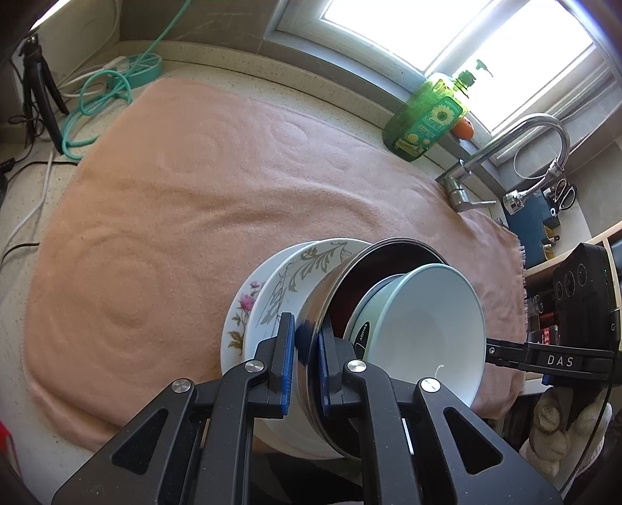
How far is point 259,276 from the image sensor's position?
7.33 inches

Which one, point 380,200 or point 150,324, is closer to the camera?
point 150,324

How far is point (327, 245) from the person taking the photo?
186 mm

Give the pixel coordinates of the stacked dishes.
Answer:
(389, 311)

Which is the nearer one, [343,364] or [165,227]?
[343,364]

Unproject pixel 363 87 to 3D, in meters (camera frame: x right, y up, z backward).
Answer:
(0.115, 0.349, -0.389)

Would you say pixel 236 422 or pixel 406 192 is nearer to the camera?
pixel 236 422

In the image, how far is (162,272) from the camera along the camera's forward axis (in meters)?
0.18

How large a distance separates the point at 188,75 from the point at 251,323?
0.47 m

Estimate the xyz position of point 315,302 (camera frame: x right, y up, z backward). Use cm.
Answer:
(0.4, -2.2, -11.4)

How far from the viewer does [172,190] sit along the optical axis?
20.3 cm

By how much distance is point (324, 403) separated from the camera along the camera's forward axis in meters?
0.07

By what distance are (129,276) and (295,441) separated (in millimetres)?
186

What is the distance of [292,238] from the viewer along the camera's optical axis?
24.1 centimetres

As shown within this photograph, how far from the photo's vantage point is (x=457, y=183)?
384 millimetres

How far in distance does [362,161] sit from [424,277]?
0.26 metres

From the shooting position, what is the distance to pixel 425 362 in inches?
5.18

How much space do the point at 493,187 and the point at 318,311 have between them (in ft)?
2.48
